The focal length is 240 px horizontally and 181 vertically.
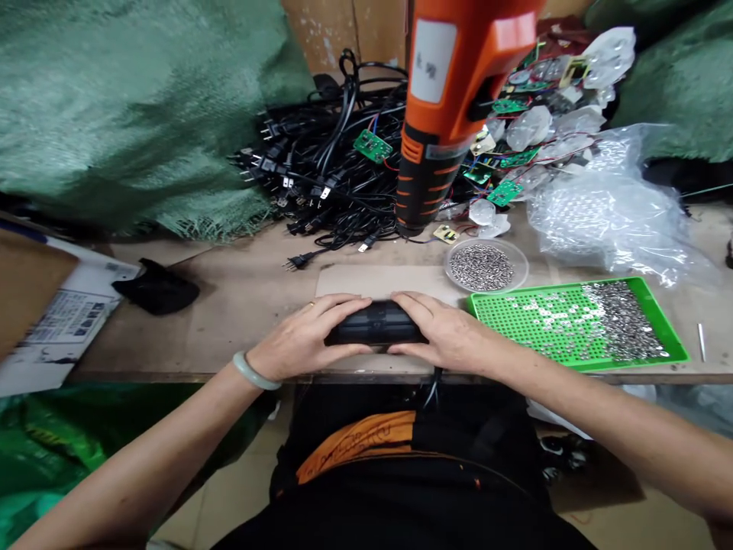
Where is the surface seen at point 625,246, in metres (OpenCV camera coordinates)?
(0.339, -0.049, 0.288)

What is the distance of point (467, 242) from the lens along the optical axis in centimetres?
36.3

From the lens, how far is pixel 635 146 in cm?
33.3

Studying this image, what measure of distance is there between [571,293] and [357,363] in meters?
0.35

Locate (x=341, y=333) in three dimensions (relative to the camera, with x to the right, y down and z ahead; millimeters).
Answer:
(-29, 96, 299)

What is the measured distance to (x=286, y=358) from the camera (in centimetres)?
27.6

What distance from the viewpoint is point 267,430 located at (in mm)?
805

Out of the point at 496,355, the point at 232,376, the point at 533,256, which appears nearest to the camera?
the point at 496,355

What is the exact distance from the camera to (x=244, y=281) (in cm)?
43.1

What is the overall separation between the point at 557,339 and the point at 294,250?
44.9 centimetres

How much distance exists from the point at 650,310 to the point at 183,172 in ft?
2.23

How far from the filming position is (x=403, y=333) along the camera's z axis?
28.9cm

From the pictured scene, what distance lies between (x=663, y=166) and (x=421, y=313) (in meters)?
0.49

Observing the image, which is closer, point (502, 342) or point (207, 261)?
point (502, 342)

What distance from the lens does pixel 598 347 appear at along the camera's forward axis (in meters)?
0.31

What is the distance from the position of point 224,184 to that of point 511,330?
0.51m

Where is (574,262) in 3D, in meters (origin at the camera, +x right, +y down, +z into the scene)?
(0.308, -0.024, 0.332)

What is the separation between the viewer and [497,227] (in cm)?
36.5

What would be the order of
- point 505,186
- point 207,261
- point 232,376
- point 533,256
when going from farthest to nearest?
point 207,261, point 533,256, point 505,186, point 232,376

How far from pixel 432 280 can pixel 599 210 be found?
0.817ft

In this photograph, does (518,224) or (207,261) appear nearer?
(518,224)

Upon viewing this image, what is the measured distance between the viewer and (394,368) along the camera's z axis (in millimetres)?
341
